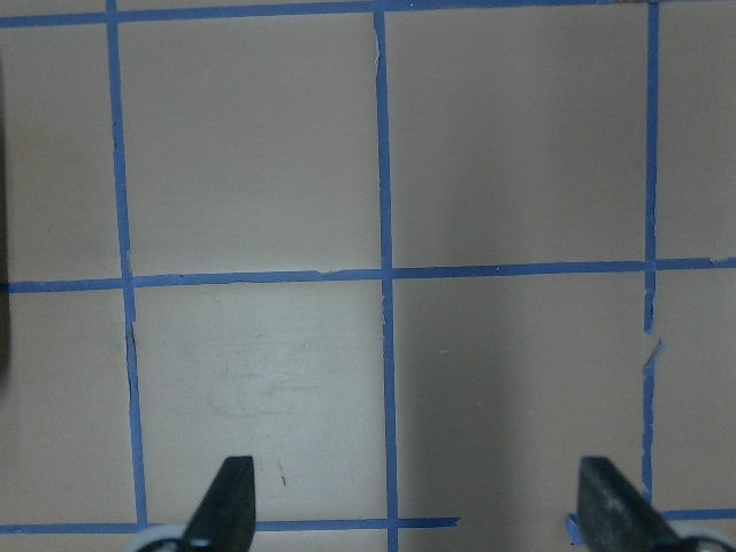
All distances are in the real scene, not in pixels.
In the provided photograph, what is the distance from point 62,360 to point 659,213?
1.867 ft

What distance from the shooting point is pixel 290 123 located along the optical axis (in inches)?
18.94

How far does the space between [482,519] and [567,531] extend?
82 millimetres

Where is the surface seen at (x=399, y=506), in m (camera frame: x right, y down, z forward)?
(0.025, 0.220, 0.506)

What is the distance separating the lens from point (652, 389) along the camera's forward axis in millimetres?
495

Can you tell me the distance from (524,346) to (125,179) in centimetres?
39.8

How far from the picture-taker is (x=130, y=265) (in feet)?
1.615

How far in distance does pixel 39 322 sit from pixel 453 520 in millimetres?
432

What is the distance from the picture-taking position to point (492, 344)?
1.619 ft

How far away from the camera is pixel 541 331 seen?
0.492 m

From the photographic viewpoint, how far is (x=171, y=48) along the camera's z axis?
47.7 cm

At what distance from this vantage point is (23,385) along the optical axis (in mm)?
501

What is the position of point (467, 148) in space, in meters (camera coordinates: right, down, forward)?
(0.085, -0.114, 0.481)

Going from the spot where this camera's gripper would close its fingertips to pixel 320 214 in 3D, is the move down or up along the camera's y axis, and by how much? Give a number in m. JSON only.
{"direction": "up", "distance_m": 0.114}

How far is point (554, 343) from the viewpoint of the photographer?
493mm

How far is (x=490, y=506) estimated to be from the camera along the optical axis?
505 millimetres

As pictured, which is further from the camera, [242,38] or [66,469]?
[66,469]

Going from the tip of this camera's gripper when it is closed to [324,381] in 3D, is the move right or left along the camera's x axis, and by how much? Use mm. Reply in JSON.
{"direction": "left", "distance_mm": 57}

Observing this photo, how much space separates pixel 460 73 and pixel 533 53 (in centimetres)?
6.6

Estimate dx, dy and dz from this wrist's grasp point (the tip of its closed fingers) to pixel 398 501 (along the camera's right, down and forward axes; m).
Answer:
(0.012, 0.157, 0.345)

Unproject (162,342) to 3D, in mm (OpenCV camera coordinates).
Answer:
(-197, 63, 497)

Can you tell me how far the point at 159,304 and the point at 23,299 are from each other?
0.419ft

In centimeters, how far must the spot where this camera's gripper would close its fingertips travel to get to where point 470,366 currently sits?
34.5
